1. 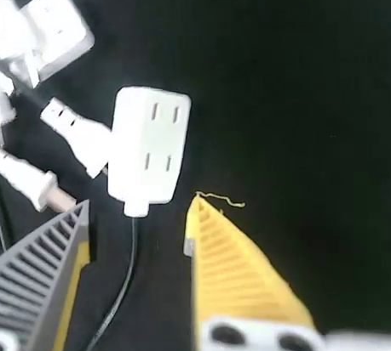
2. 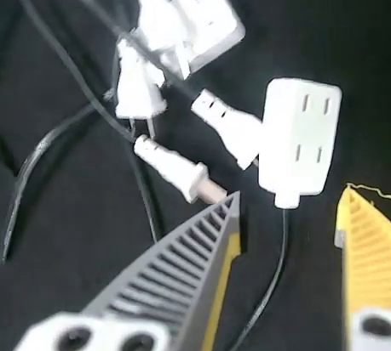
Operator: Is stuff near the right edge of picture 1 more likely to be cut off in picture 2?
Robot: yes
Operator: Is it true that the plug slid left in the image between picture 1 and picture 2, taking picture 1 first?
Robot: no
